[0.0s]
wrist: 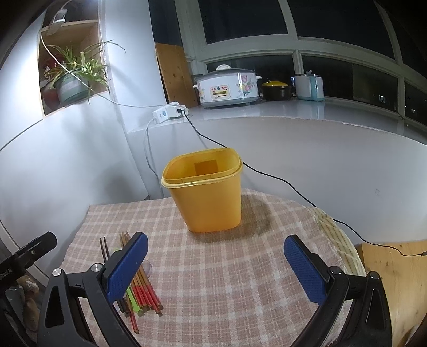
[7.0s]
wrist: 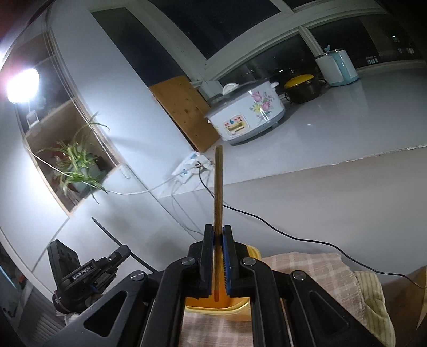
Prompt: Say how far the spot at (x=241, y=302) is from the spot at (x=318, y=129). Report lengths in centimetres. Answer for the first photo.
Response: roughly 39.8 centimetres

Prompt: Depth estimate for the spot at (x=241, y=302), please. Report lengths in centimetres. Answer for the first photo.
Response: That's 20.0 centimetres.

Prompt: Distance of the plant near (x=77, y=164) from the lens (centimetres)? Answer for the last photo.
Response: Estimated at 34.2 centimetres.

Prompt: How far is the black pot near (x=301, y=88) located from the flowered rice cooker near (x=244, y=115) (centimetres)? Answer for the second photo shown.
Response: They're about 29.5 centimetres apart.

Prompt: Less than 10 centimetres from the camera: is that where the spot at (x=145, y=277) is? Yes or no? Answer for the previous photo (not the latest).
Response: no

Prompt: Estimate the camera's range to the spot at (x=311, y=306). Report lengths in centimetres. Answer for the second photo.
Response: About 4.2 centimetres from the camera.

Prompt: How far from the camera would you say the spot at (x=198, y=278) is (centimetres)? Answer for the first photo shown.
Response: Close to 24.9 centimetres.

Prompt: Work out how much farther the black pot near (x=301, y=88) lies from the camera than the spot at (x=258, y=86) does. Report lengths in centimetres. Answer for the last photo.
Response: Around 6.9 centimetres deeper.

